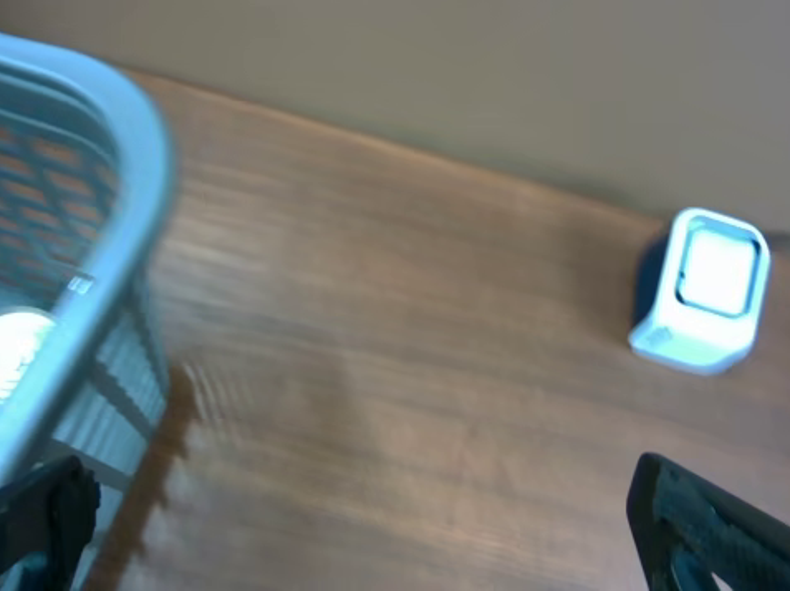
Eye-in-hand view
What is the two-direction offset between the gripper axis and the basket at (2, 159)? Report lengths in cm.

18.7cm to the left / 1.3cm up

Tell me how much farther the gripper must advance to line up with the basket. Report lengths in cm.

20.8cm

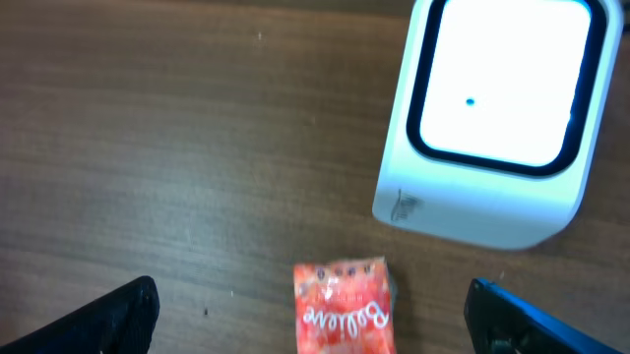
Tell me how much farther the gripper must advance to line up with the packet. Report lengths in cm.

5.4cm

